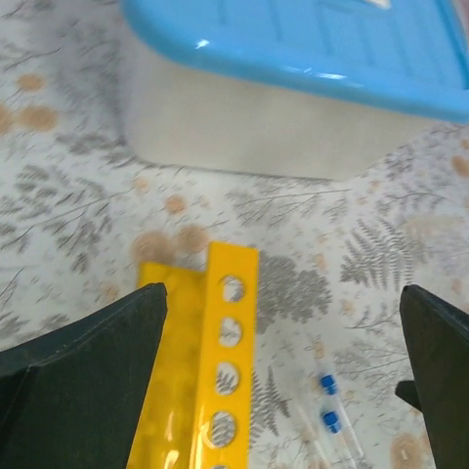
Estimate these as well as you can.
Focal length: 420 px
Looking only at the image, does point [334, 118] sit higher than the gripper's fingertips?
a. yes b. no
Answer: a
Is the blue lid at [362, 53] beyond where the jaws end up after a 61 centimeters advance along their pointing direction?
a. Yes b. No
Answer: b
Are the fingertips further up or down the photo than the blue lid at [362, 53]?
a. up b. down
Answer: b
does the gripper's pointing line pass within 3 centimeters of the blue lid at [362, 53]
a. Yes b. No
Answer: b
